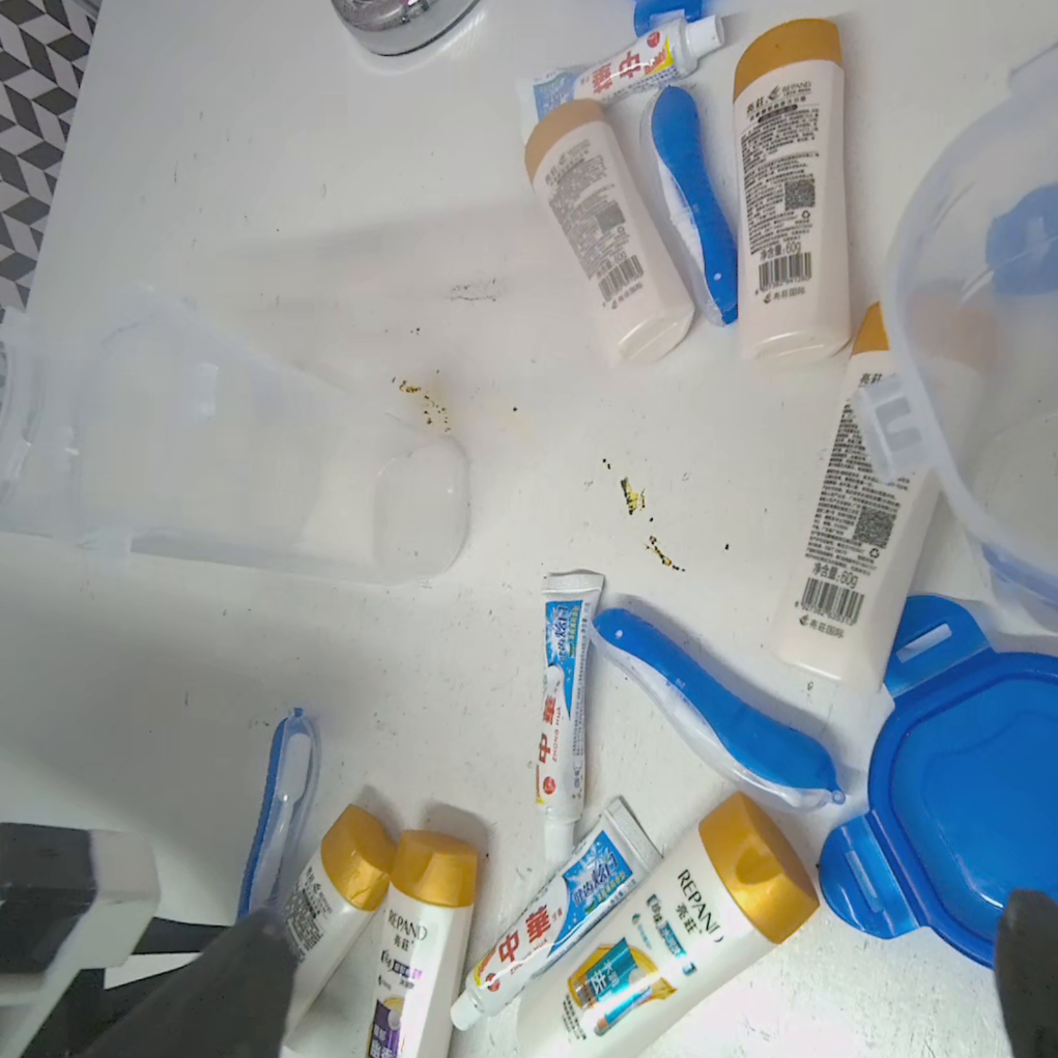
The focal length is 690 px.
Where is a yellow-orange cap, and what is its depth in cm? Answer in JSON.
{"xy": [765, 873], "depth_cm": 21.5}
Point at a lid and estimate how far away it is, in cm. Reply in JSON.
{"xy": [1048, 778], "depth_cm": 19.5}
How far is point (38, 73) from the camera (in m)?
0.620
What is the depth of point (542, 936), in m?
0.259
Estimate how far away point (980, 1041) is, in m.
0.201
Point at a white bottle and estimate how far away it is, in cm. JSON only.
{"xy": [792, 65], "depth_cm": 25.6}
